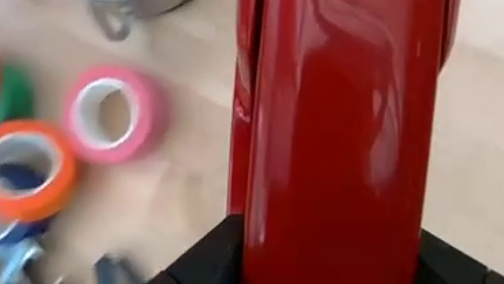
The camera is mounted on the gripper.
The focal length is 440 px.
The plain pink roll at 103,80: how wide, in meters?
0.061m.

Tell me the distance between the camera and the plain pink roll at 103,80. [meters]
0.279m.

